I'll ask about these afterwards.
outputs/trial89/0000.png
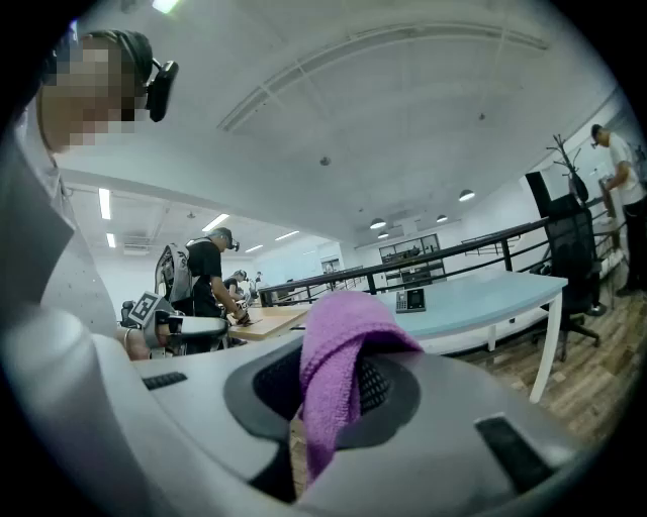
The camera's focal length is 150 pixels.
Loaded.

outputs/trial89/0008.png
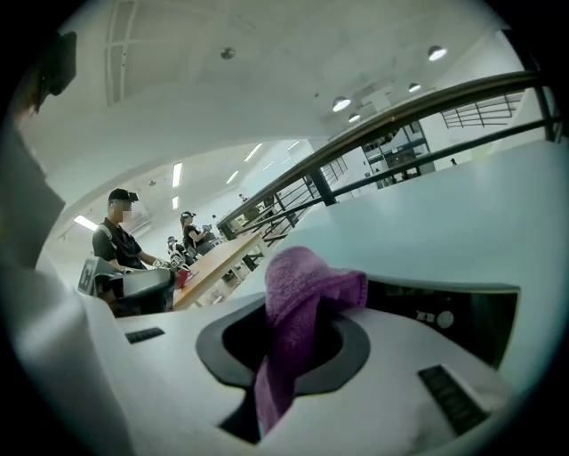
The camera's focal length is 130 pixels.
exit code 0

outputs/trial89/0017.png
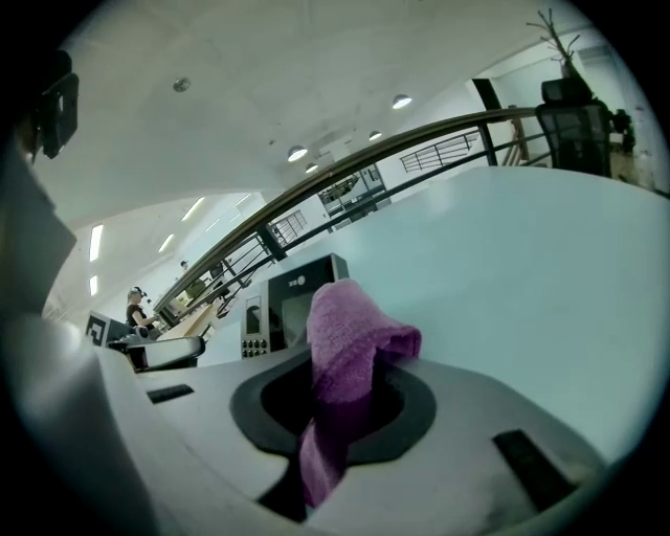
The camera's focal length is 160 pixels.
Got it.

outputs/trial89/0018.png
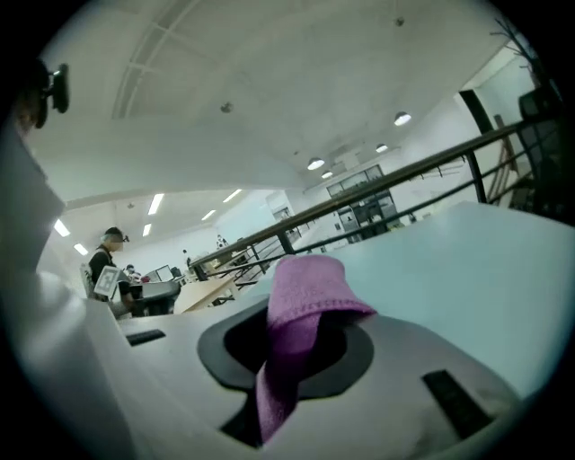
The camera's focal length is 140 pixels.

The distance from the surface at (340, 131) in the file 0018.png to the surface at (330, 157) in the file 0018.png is 1.43 meters.
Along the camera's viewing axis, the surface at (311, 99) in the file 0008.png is 2.86 meters out.
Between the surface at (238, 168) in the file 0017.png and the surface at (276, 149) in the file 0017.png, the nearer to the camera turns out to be the surface at (238, 168) in the file 0017.png.
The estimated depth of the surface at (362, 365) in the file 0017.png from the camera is 0.08 meters.
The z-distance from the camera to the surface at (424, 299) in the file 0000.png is 0.66 meters.
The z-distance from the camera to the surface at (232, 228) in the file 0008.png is 1.67 meters.
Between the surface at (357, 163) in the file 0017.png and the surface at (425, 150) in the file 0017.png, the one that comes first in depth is the surface at (357, 163) in the file 0017.png.
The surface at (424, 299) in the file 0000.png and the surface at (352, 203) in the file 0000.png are 4.32 meters apart.
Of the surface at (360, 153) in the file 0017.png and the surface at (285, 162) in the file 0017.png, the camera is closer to the surface at (360, 153) in the file 0017.png.
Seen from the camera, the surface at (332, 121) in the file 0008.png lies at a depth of 4.42 meters.
